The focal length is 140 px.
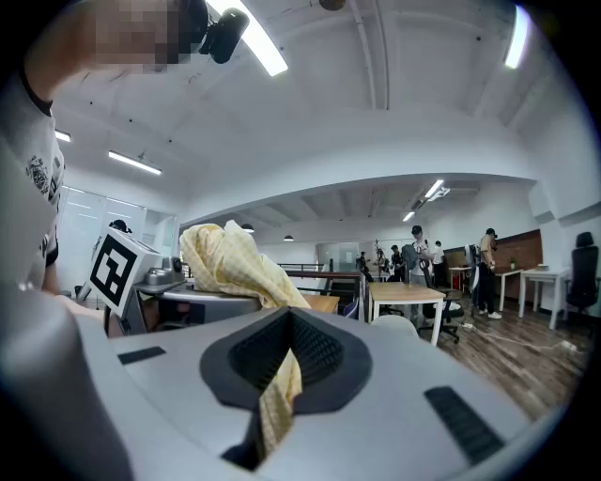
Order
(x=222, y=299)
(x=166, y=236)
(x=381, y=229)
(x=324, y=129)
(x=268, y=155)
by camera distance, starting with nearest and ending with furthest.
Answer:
1. (x=222, y=299)
2. (x=324, y=129)
3. (x=268, y=155)
4. (x=166, y=236)
5. (x=381, y=229)

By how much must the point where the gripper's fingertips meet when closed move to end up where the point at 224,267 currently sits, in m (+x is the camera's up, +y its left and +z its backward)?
(0.023, 0.073, -0.041)

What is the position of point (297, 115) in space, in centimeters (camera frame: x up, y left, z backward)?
(219.7, -1.0, -201.9)

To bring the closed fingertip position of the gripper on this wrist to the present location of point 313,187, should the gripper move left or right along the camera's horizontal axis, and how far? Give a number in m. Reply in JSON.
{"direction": "right", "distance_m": 0.233}

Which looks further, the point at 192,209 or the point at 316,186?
the point at 192,209

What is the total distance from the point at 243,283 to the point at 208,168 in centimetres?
435.4

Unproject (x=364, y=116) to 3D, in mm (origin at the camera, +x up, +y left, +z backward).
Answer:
(1963, -1077, -1690)

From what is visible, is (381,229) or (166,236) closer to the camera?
(166,236)

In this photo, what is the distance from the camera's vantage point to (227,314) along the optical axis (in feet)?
0.46

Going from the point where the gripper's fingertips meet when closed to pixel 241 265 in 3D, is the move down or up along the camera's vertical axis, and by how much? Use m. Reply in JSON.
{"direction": "up", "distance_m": 0.025}

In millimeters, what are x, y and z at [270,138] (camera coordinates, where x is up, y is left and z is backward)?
(1983, 502, -2405)

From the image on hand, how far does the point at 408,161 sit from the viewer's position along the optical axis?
1.39 meters

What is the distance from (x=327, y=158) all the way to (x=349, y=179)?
52.3cm

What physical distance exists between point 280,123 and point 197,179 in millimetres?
2885

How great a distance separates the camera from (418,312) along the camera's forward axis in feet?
6.50

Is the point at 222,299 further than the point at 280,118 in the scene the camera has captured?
No

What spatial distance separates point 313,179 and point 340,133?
0.91 meters

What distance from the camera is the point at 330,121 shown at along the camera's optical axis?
6.326 feet

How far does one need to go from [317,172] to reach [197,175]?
366.9 centimetres

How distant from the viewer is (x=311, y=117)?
204.3 centimetres

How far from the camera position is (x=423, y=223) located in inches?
196.78

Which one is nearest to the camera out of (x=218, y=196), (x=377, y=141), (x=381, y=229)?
(x=377, y=141)

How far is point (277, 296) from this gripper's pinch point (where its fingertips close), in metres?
0.05

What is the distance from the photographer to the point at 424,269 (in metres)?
1.53

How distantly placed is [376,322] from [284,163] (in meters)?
2.39

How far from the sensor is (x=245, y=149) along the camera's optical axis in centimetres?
266.0

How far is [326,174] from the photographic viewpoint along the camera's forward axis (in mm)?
1830
